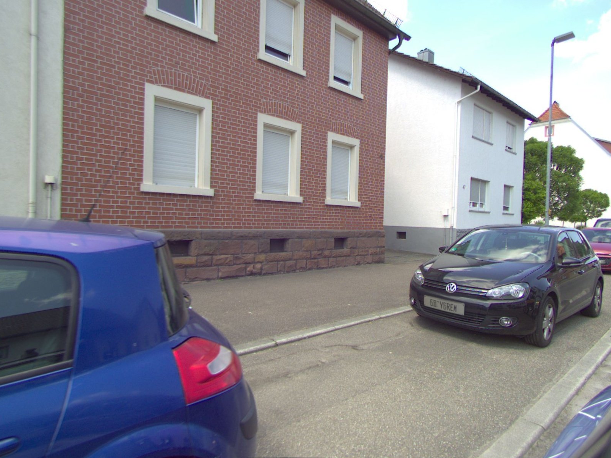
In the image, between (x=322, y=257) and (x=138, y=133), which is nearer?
(x=138, y=133)

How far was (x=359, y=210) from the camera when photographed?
434 inches

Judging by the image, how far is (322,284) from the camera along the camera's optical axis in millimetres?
7777

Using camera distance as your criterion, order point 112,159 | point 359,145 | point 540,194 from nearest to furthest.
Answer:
point 112,159, point 359,145, point 540,194

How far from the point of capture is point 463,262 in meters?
5.43

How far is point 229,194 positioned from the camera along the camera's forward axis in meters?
7.83

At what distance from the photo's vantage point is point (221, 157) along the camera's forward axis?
25.2ft

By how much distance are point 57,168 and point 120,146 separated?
103cm

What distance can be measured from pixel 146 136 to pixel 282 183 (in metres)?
3.43

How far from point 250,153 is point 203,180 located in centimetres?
131

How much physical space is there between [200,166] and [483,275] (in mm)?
5344

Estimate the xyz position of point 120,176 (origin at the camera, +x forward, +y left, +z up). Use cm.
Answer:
(626, 314, 85)

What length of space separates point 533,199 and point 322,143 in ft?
54.5

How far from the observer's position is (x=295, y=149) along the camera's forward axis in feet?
30.0

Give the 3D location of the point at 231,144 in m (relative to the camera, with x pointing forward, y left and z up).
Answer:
(7.84, 1.54, 1.71)

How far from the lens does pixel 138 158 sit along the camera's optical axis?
254 inches

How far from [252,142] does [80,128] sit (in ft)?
11.2

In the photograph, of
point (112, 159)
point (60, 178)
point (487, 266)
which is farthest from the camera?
point (112, 159)

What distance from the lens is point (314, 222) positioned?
31.7ft

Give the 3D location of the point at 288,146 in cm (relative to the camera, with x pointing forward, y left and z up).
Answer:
(917, 41, 193)

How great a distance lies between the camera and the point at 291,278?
27.3 feet

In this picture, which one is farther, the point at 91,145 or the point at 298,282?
the point at 298,282
